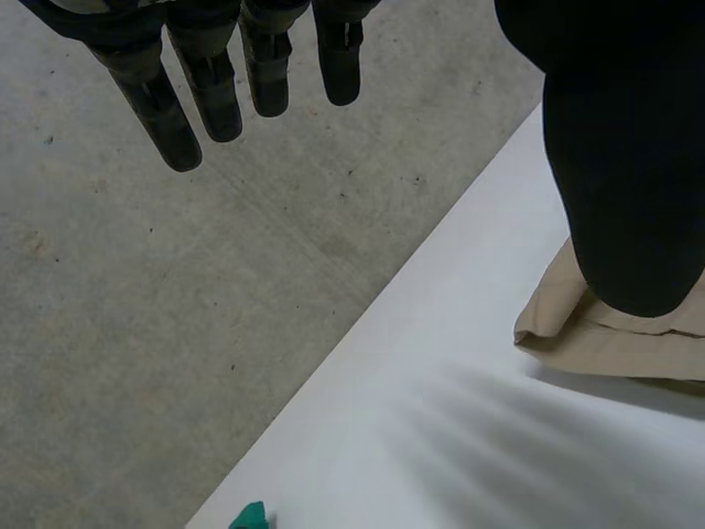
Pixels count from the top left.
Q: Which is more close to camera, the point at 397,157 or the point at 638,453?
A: The point at 638,453.
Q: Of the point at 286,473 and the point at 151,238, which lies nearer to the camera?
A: The point at 286,473.
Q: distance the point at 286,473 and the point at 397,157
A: 502 millimetres.
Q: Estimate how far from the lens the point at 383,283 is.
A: 710 millimetres.
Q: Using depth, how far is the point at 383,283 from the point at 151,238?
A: 356 millimetres.
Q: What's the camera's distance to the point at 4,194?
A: 556 millimetres.
